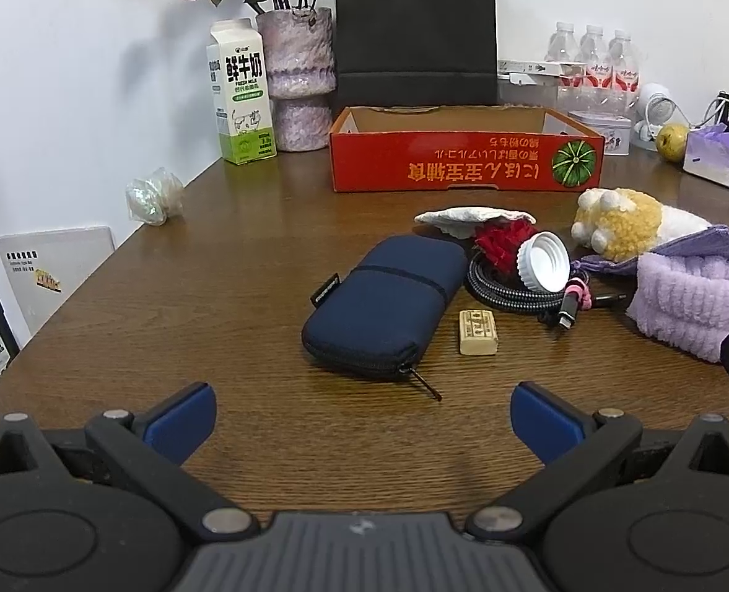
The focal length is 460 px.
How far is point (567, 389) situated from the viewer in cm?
23.4

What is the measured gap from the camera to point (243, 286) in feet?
1.164

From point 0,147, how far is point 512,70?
116.1 cm

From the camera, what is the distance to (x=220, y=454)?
212 mm

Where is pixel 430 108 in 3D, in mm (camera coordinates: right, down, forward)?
(104, -295, 680)

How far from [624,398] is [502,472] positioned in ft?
0.292

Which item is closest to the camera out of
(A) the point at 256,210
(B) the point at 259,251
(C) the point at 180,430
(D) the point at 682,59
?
(C) the point at 180,430

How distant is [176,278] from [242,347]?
0.129m

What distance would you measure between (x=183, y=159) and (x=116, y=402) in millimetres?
739

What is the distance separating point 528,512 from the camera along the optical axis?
0.063 m

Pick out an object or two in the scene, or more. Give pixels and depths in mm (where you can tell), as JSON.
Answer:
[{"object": "red cardboard box", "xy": [466, 163], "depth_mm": 501}, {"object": "coiled braided cable", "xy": [515, 296]}, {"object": "navy zip pouch", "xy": [385, 312], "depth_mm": 260}, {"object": "desk", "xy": [243, 244], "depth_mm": 425}]

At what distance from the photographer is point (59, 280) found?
101.6 centimetres

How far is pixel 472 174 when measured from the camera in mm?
508

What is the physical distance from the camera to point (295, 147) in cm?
73.3

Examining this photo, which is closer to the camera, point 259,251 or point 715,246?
point 715,246

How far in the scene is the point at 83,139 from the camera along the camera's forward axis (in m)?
0.837

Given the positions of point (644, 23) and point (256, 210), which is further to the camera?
point (644, 23)

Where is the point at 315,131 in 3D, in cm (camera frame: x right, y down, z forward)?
(-8.1, -27.0, 72.6)
